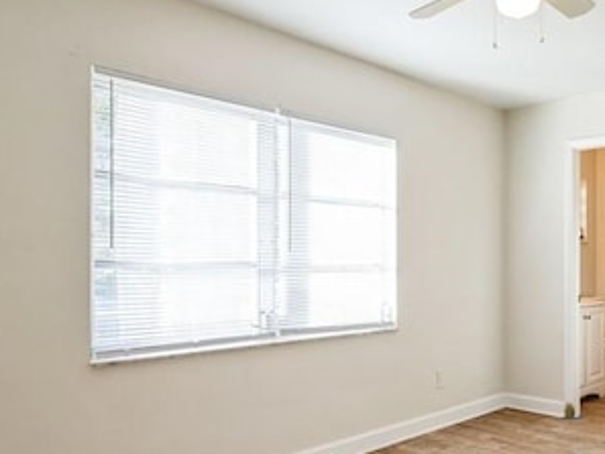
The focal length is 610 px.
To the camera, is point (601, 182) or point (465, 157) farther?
point (601, 182)

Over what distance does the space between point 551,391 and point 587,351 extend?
652 mm

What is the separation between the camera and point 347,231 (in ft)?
13.5

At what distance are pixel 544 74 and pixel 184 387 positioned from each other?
320 centimetres

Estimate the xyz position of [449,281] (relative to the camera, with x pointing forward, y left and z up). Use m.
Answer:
(4.75, -1.19, -0.44)

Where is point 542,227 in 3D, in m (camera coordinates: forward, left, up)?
(4.96, -2.07, 0.01)

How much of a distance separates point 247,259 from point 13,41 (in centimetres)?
145

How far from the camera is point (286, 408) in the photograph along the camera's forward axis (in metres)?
3.68

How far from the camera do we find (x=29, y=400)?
2870mm

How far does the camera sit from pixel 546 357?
4825mm

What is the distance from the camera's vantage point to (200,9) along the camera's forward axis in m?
3.54

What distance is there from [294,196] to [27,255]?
148cm

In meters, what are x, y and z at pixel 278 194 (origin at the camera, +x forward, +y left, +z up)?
(3.76, 0.11, 0.18)

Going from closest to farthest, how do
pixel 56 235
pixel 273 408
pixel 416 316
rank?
1. pixel 56 235
2. pixel 273 408
3. pixel 416 316

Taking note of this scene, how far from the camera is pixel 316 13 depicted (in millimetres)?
3511

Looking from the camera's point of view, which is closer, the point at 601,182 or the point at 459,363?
the point at 459,363

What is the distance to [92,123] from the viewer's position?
315cm

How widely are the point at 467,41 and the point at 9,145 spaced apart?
2.50m

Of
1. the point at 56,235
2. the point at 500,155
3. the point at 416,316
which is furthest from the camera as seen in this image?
the point at 500,155

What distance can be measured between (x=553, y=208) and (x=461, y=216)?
0.81 meters

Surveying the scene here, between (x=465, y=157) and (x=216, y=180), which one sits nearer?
(x=216, y=180)

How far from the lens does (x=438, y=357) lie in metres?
4.62

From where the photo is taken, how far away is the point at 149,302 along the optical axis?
10.6 ft
